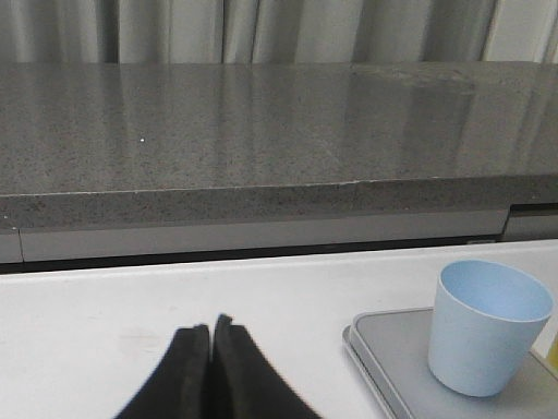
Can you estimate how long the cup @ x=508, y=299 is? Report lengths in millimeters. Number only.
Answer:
99
